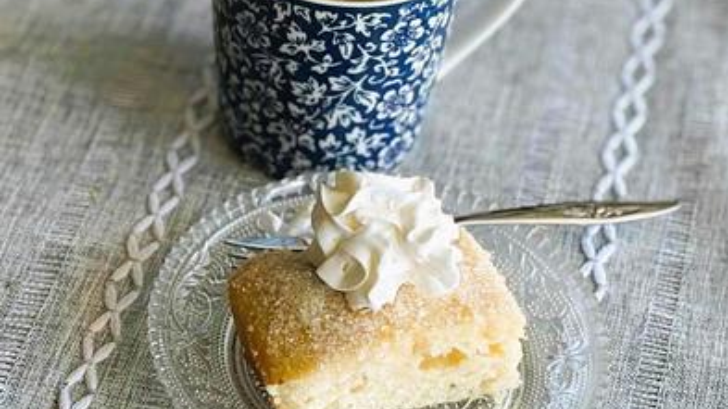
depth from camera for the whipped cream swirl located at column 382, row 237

Roughly 67.4 centimetres.

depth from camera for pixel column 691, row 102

Roughly 81.7 centimetres.

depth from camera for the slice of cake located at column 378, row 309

Roughly 66.0 centimetres.

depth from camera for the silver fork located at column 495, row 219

Roughly 72.6 centimetres.

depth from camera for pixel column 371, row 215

Roughly 68.1 centimetres.

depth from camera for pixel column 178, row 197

Roughly 75.2 centimetres.

